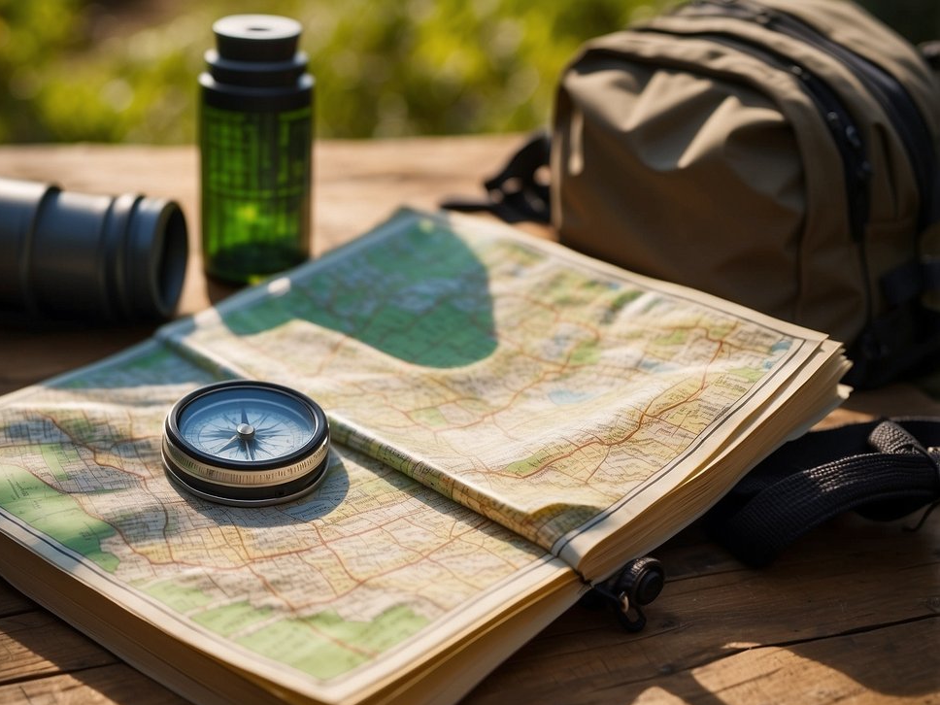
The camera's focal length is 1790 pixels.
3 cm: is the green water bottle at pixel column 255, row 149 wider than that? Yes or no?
Yes

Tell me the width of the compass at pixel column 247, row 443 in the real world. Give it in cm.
7.0 cm wide.

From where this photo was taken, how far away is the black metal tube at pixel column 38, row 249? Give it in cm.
That's 90.2 cm.

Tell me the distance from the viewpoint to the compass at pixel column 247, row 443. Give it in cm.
Around 76.6 cm.

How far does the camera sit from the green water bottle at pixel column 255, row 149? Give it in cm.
94.1 cm from the camera.

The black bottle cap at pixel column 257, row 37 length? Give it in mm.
Maybe 43 mm.

